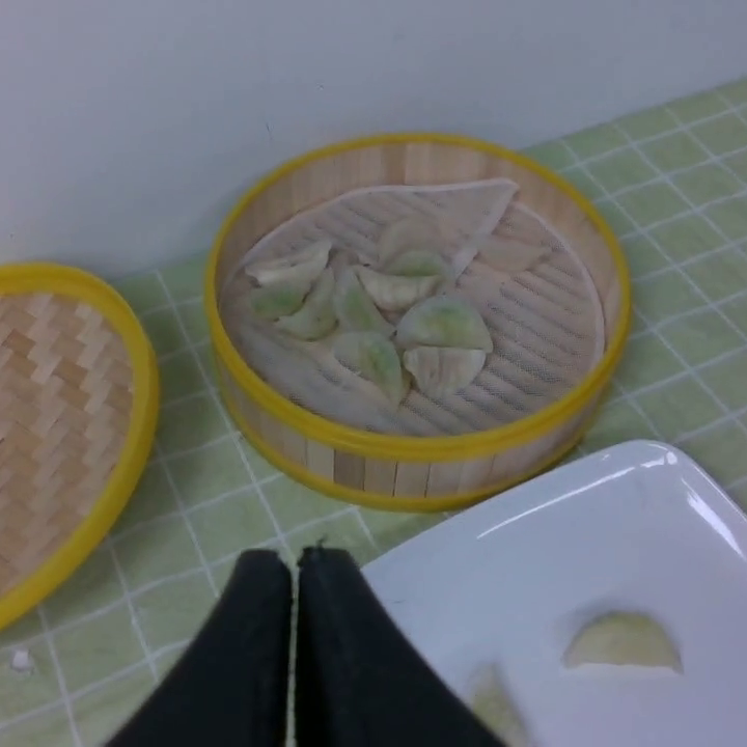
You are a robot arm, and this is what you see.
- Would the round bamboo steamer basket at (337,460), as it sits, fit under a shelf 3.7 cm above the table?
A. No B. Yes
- A
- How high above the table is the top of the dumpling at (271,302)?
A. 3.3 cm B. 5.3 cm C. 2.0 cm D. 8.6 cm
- B
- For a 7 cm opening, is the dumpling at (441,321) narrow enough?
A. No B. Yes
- B
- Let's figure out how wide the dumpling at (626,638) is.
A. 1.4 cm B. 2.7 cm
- B
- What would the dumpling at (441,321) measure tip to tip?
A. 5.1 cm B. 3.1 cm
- A
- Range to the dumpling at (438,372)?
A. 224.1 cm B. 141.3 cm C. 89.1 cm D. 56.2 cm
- D
